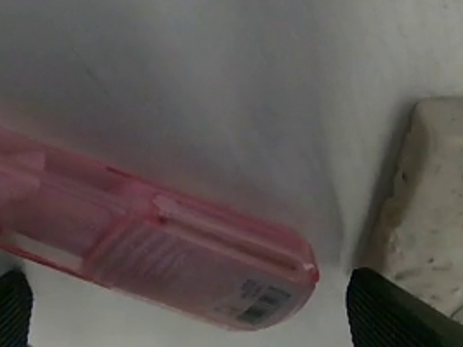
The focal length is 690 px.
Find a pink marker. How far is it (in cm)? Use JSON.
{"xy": [39, 202], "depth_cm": 11.8}
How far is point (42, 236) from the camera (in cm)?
12.2
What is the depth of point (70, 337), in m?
0.164
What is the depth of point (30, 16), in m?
0.103
